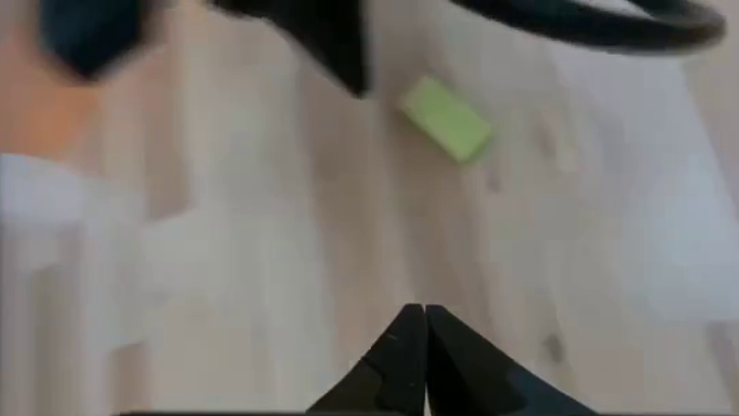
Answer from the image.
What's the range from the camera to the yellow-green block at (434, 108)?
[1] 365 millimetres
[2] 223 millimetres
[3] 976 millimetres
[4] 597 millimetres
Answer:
[2] 223 millimetres
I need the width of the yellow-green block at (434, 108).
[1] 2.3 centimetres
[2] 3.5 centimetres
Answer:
[1] 2.3 centimetres
